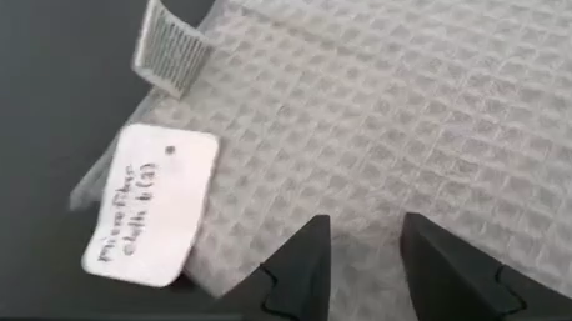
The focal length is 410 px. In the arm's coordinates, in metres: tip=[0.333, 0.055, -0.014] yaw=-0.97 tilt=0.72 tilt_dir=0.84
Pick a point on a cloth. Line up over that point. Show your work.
Cloth: at (472, 80)
Going straight down, the gripper lands at: (370, 235)
Gap right in the image ≈ 0.031 m
Gap up in the image ≈ 0.044 m
Image right, in the arm's axes = (cos(yaw), sin(yaw)) = (cos(-0.97), sin(-0.97)) = (0.565, -0.825)
Image up, in the arm's axes = (-sin(yaw), cos(yaw)) = (0.825, 0.565)
Move = gap right * image right + gap up * image up = 0.031 * (0.565, -0.825) + 0.044 * (0.825, 0.565) = (0.054, -0.001) m
Goal = tip + move = (0.333, 0.055) + (0.054, -0.001) = (0.387, 0.054) m
Length of the move = sqrt(0.054^2 + (-0.001)^2) = 0.054 m
Lined up before the move (within 0.02 m)? 0.054 >= 0.02, so no
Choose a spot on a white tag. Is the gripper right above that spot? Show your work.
White tag: at (164, 159)
Going straight down, the gripper lands at: (370, 235)
Gap right in the image ≈ -0.065 m
Gap up in the image ≈ 0.027 m
Image right, in the arm's axes = (cos(yaw), sin(yaw)) = (cos(-0.97), sin(-0.97)) = (0.565, -0.825)
Image up, in the arm's axes = (-sin(yaw), cos(yaw)) = (0.825, 0.565)
Move = gap right * image right + gap up * image up = -0.065 * (0.565, -0.825) + 0.027 * (0.825, 0.565) = (-0.014, 0.069) m
Goal = tip + move = (0.333, 0.055) + (-0.014, 0.069) = (0.319, 0.124) m
Length of the move = sqrt((-0.014)^2 + 0.069^2) = 0.070 m
Lined up (within 0.02 m)? 0.070 >= 0.02, so no
